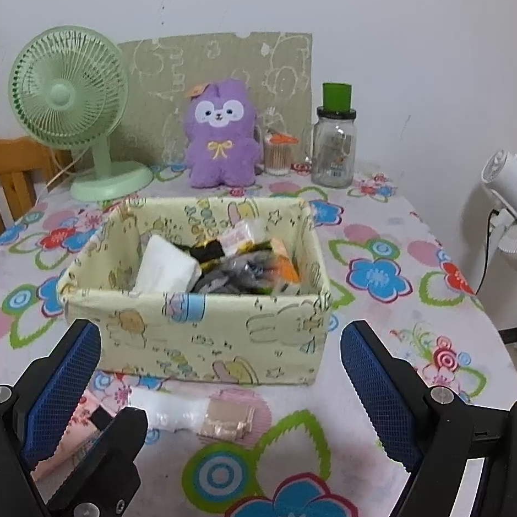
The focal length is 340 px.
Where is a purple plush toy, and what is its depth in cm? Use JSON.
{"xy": [219, 133], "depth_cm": 58.7}
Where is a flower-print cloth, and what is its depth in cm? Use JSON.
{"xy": [377, 273], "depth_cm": 37.2}
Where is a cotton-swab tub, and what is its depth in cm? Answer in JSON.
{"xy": [277, 152], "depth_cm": 62.8}
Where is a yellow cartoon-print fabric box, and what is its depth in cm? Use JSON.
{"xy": [212, 334], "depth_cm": 22.2}
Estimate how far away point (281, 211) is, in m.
0.335
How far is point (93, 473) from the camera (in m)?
0.071
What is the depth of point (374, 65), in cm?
59.2
